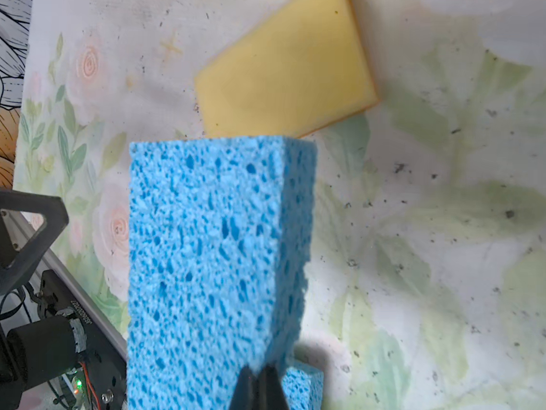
Which object has the greater depth, pixel (521, 59) or pixel (96, 161)?
=> Pixel (96, 161).
Camera-wise, pixel (440, 116) or pixel (214, 154), which is closer?
=> Pixel (214, 154).
What is the direct line distance between pixel (169, 28) and pixel (214, 154)? Use centimeters.
=> About 23.3 cm.
Give an estimate of the distance between pixel (440, 116) and pixel (521, 59). Use centimeters.
=> About 3.7 cm.
Pixel (31, 92): less than 20 cm from camera?
=> No.
